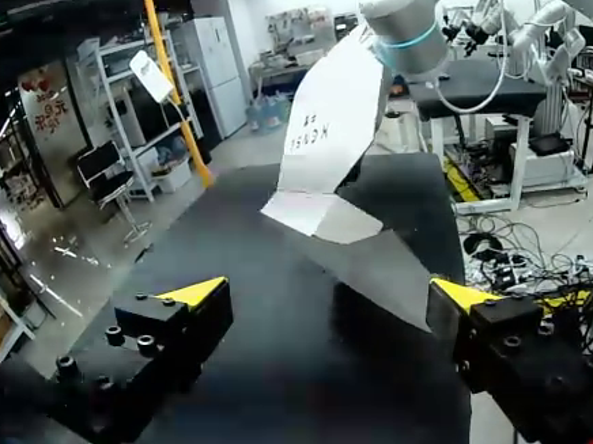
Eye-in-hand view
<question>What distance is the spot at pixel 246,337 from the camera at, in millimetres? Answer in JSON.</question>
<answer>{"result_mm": 398}</answer>
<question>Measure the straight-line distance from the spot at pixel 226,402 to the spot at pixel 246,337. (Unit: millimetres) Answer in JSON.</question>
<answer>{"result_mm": 109}</answer>
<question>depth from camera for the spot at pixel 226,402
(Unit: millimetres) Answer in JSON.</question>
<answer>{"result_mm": 315}</answer>
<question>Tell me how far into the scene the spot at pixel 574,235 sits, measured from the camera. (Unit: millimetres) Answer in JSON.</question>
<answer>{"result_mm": 1051}</answer>
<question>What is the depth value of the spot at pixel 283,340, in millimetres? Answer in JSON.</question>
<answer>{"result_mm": 381}</answer>
